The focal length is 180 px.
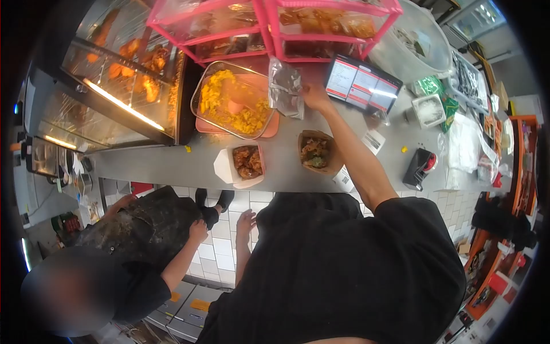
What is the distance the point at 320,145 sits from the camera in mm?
553

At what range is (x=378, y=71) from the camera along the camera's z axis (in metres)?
0.435

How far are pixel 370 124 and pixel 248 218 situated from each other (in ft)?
1.850

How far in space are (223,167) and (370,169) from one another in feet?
1.244

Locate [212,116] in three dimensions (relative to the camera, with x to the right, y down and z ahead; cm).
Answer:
(-23.1, -18.1, 56.4)

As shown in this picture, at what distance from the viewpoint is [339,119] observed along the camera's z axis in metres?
0.383

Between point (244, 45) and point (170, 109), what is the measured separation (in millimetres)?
355

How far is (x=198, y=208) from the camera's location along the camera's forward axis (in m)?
0.871

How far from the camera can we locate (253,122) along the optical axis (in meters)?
0.563

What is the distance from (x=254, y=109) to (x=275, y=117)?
7.4cm

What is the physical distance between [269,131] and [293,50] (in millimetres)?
300

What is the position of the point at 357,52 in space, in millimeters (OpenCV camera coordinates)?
(252, -375, 439)

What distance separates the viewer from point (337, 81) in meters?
0.498

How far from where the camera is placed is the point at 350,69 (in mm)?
461

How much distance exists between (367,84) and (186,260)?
96.8 cm

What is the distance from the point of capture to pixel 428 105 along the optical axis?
1.456 ft

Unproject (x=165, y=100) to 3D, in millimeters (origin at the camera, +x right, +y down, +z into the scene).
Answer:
(-376, -225, 464)

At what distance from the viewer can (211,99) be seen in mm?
554
